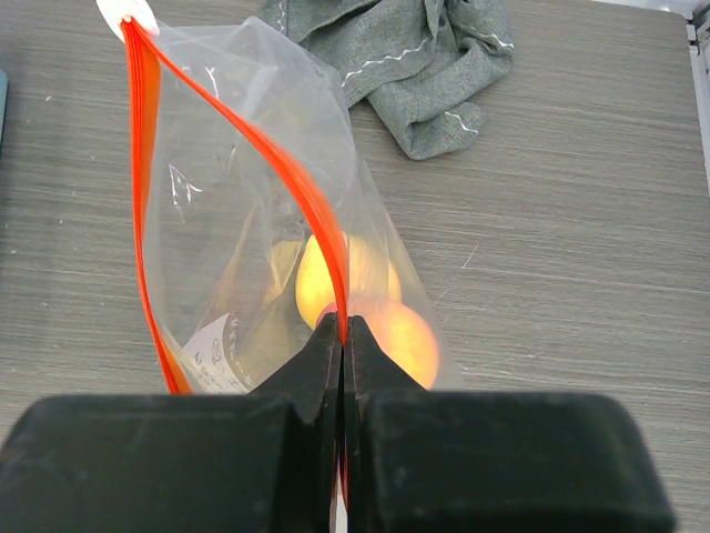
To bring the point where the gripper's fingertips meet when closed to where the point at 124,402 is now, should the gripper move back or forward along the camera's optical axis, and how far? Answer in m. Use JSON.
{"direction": "back", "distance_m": 0.115}

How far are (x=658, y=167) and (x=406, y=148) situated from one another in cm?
25.7

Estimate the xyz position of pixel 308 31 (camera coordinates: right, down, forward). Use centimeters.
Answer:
(-3.7, -22.1, 39.9)

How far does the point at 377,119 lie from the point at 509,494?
0.414 m

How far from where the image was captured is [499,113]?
424 mm

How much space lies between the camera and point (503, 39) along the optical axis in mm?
399

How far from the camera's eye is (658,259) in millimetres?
394

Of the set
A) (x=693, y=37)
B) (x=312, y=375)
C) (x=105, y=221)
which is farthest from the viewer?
(x=693, y=37)

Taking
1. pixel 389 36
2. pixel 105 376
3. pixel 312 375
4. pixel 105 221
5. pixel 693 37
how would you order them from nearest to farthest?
pixel 312 375, pixel 105 376, pixel 105 221, pixel 389 36, pixel 693 37

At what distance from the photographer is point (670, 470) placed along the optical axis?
0.344m

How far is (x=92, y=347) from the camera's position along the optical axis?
0.337 m

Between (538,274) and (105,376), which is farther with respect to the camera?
(538,274)

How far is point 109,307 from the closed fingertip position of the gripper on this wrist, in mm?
274

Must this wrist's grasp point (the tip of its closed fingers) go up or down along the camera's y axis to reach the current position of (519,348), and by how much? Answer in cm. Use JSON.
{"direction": "down", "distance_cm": 4.6}

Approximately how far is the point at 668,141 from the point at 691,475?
1.013 ft

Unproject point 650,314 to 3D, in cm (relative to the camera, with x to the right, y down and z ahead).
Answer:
(26.5, 3.8, 37.9)

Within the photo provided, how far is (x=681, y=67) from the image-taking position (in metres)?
0.460

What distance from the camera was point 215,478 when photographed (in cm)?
3.1

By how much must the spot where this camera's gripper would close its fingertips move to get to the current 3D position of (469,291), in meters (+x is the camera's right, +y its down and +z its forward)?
(0.105, -0.001, 0.223)

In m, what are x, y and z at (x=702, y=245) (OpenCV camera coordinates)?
(0.330, -0.024, 0.402)

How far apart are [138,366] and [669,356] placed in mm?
440

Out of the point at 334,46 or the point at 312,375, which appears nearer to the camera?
the point at 312,375

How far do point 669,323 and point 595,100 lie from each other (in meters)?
0.230

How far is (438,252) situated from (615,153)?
0.212 metres

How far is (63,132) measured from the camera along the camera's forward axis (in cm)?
38.5

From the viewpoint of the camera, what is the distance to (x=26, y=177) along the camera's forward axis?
37.1 centimetres

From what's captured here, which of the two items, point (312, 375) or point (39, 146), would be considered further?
point (39, 146)
